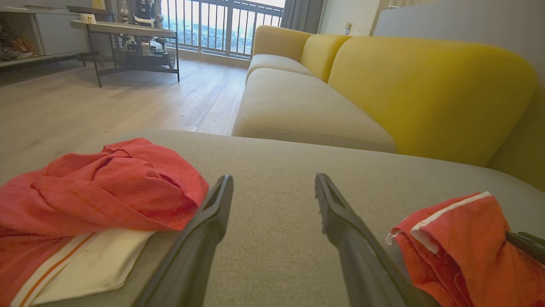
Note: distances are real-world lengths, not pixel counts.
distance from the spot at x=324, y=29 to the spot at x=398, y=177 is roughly 252.3 centimeters
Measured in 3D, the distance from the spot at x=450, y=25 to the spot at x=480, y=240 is 108.6 centimeters.
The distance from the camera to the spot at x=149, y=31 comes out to 154.6 centimeters.
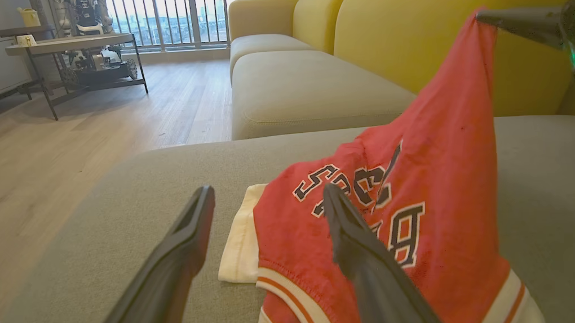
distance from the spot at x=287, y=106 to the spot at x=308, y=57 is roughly 64.4 centimeters
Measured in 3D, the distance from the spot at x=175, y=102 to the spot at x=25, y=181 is 92.9 centimeters.
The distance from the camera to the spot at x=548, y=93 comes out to 70.8 centimeters.
